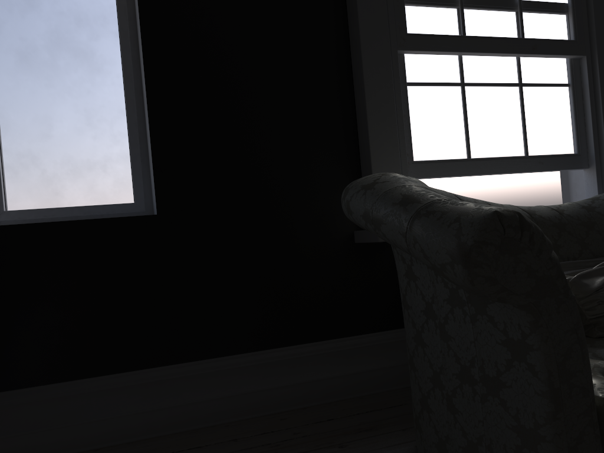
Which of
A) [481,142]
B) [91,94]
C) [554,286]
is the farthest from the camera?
[481,142]

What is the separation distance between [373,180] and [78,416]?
1770mm

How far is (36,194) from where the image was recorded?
2749 millimetres

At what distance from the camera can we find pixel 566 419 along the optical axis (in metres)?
1.30

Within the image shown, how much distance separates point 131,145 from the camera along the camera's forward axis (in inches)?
113

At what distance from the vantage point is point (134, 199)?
2.86 m

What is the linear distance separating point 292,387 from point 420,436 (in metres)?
0.92

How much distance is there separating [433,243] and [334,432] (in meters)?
1.38

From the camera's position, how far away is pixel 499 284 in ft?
4.11

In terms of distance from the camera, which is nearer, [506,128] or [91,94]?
[91,94]

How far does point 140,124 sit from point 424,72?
166cm

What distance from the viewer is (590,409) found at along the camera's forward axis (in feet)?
4.33

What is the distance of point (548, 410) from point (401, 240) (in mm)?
571

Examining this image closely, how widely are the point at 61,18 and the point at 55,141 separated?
66 centimetres

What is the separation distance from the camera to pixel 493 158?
10.4ft

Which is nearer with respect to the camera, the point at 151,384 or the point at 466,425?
the point at 466,425

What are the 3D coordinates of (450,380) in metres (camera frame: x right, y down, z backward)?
(0.48, 0.47, -1.70)

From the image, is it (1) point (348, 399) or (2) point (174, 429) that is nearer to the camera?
(2) point (174, 429)

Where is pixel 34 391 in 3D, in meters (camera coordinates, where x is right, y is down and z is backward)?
(-1.23, 0.71, -2.41)

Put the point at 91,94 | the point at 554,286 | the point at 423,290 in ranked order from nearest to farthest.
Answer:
the point at 554,286
the point at 423,290
the point at 91,94

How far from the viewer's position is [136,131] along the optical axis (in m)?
2.87

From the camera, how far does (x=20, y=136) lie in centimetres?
273

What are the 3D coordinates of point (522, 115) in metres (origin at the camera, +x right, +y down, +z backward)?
(1.38, -0.76, -3.28)
